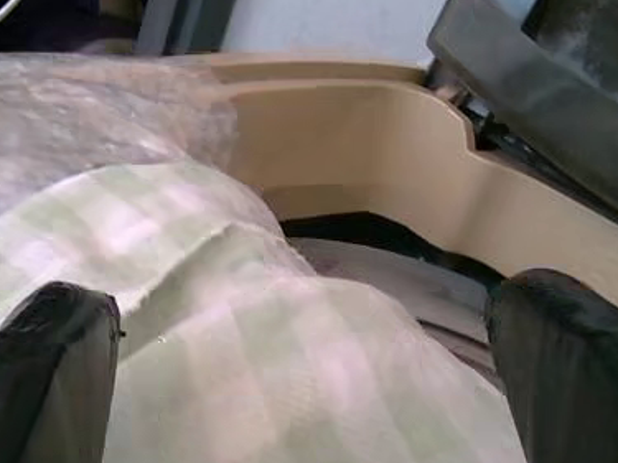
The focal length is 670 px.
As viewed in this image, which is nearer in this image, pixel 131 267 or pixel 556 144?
pixel 131 267

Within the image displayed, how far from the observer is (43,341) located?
74mm

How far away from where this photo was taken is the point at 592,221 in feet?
1.43

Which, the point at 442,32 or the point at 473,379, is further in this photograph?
the point at 442,32

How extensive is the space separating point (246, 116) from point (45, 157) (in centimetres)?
16.5

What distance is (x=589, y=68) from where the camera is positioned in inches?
17.33

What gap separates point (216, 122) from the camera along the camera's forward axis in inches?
11.28

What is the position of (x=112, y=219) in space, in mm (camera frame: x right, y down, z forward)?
(-49, -3, 164)

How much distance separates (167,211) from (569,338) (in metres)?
0.11

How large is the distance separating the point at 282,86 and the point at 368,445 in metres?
0.29

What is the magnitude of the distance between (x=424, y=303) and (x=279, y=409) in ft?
1.25

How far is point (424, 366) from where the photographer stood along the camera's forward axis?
138mm

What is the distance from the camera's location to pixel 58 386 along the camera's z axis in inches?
2.73

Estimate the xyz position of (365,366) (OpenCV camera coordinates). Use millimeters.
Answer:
(11, 27, 134)

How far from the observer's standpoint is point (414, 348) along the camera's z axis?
142 millimetres

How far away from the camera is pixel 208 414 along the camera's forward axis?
0.12 meters

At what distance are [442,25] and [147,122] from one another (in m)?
0.30

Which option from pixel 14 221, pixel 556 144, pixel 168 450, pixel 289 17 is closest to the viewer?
pixel 168 450

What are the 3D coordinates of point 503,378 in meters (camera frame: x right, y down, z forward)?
(0.031, 0.024, 0.111)

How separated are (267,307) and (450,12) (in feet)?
1.27

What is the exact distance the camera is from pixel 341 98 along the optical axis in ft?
1.40

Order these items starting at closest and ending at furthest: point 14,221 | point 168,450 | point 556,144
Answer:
point 168,450 < point 14,221 < point 556,144

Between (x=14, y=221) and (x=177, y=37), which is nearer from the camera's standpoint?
(x=14, y=221)
